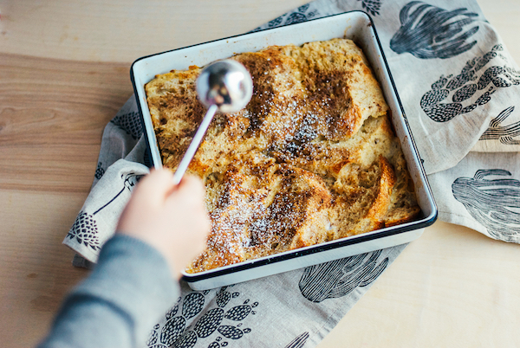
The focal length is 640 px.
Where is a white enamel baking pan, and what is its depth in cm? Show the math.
Location: (297, 37)
Endpoints: (230, 37), (373, 250)
Apparent size = sqrt((373 - 230)**2 + (250 - 37)**2) = 257 px
Physical size ~ 24.5 cm
Depth = focal length * physical size / apparent size = 640 * 24.5 / 257 = 61.0 cm
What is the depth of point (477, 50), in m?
0.656
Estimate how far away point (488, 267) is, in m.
0.605
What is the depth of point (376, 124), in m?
0.610
